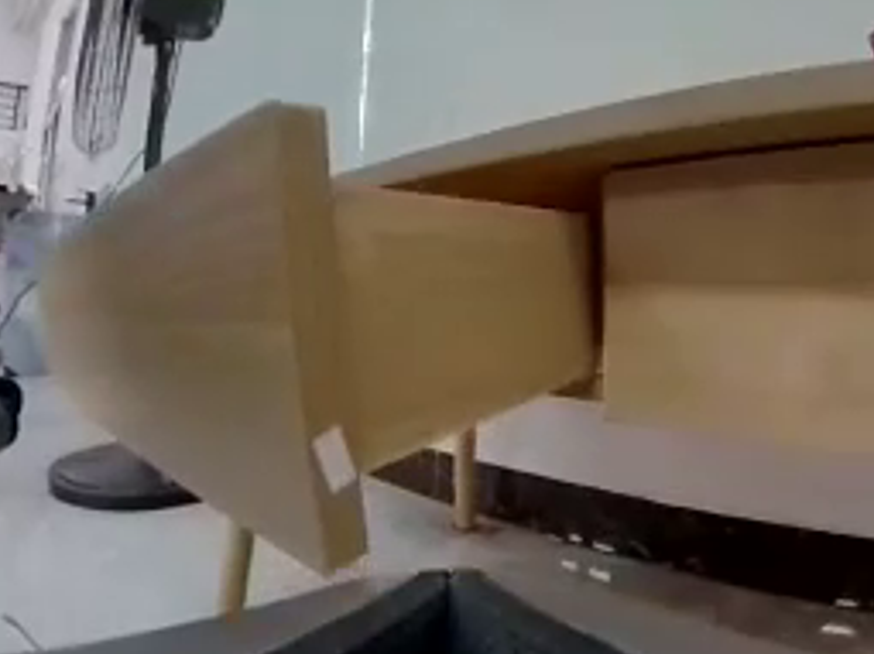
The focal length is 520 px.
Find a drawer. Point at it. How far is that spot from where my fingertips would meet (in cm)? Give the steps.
Where the fingertips would meet: pixel (416, 561), depth: about 10.7 cm
Drawer: pixel (265, 323), depth: about 12.3 cm
Forward = object depth - fingertip depth = 12.3 - 10.7 = 1.6 cm
Right of the fingertips: about -3.8 cm
Down from the fingertips: about -5.2 cm
Straight-line distance = sqrt(forward^2 + right^2 + down^2) = sqrt(1.6^2 + (-3.8)^2 + (-5.2)^2) = 6.6 cm
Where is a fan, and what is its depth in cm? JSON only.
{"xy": [152, 1], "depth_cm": 90.3}
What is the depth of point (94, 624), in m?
0.480
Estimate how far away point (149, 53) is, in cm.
242.7
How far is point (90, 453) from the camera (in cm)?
97.8
